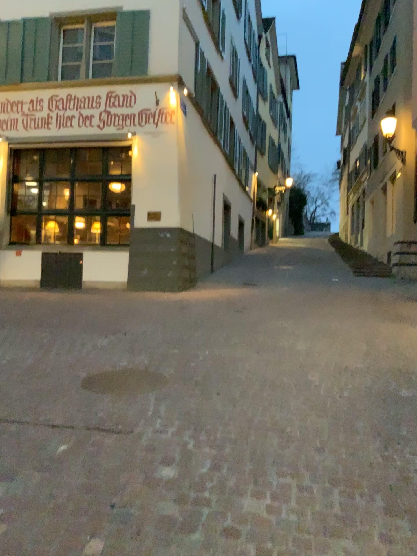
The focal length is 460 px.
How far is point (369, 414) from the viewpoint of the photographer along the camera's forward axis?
333 cm

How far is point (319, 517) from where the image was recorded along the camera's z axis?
2.09 metres

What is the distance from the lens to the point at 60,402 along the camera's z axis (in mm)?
3357

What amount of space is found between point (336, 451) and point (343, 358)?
235 centimetres

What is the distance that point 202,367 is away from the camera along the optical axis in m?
4.32

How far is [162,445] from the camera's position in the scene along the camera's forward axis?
8.93 ft

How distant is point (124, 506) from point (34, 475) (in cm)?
54

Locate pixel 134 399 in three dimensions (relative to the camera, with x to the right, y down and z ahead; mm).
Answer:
(-546, 955, 3453)

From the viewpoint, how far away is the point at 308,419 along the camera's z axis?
319cm

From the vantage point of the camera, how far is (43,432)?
283 centimetres

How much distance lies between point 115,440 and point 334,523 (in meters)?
1.32

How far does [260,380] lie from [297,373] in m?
0.46

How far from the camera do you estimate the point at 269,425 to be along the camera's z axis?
10.0ft

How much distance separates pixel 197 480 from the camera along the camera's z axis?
2.36 metres

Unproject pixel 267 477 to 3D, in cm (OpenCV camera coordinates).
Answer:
(31, 107, 239)

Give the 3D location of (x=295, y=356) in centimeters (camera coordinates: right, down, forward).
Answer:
(93, 89, 489)
